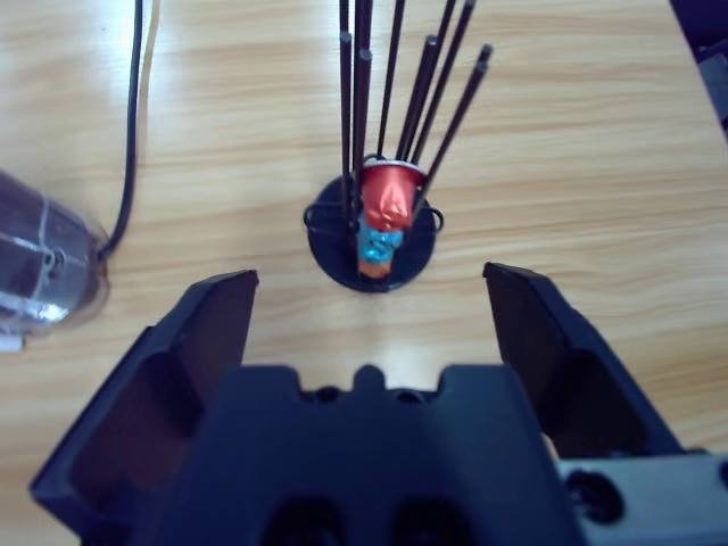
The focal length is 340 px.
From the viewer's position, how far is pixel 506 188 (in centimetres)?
31.5

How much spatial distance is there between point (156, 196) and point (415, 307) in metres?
0.240

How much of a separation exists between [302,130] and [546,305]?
29.0 centimetres

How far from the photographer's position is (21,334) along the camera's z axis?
9.88 inches

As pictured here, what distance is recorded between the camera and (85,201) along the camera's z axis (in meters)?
0.281

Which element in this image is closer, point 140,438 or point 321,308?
point 140,438

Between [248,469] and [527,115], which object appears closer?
[248,469]

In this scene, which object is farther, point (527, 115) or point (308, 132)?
point (527, 115)

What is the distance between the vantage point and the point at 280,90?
12.41 inches

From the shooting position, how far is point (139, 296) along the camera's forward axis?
0.271m

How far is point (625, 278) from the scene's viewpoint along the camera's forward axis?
308 mm

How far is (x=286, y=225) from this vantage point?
0.957 ft

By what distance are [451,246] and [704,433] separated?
10.90 inches

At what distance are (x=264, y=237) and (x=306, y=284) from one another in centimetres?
5.5

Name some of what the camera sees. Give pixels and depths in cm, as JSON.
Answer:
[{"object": "capsule rack", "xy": [330, 248], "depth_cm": 28.2}]

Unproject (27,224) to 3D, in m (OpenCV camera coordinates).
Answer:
(-0.204, -0.038, 0.194)

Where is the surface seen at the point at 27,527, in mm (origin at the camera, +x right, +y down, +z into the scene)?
(-254, 176, 231)

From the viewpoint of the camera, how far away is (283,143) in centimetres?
30.5
